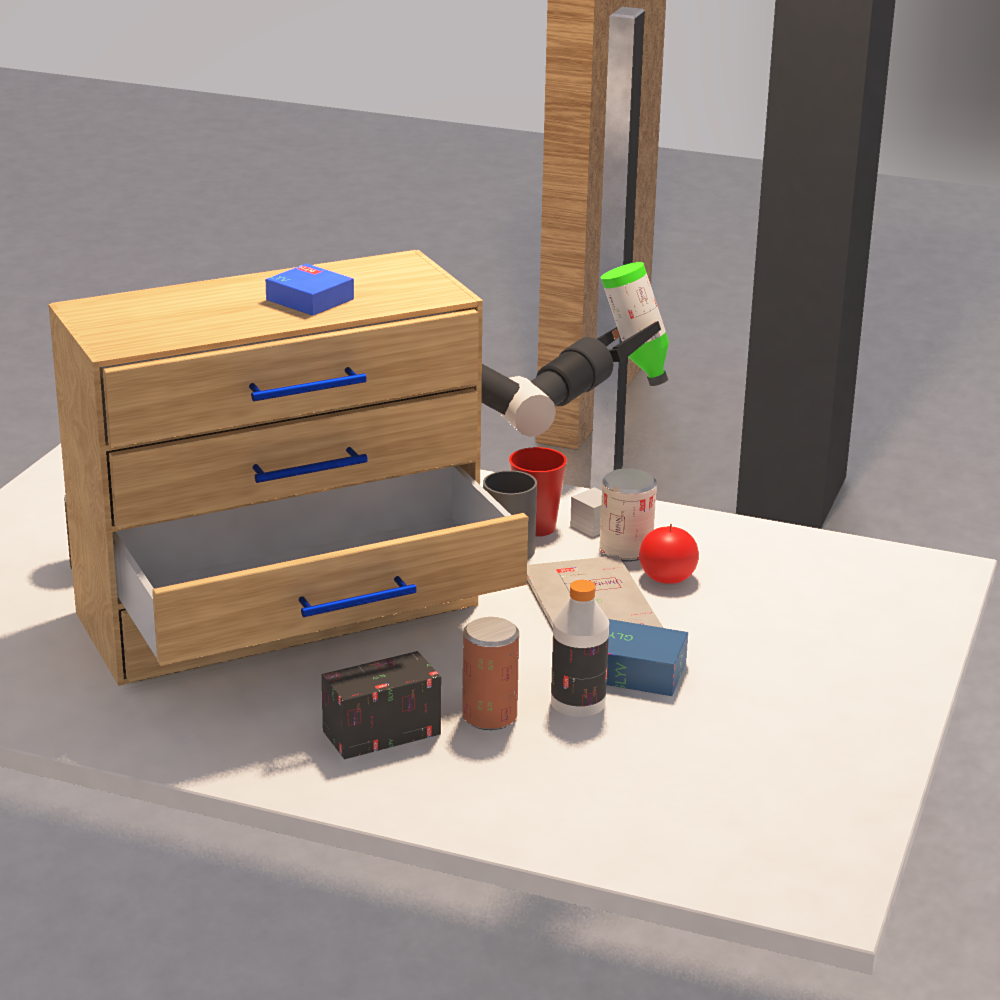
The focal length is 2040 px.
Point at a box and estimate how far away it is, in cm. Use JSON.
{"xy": [309, 289], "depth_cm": 244.1}
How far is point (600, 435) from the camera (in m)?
4.01
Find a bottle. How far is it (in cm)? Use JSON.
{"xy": [637, 316], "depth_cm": 305.5}
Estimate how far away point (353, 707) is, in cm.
233.5
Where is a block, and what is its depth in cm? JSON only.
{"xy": [586, 511], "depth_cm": 285.8}
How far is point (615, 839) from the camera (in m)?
2.23
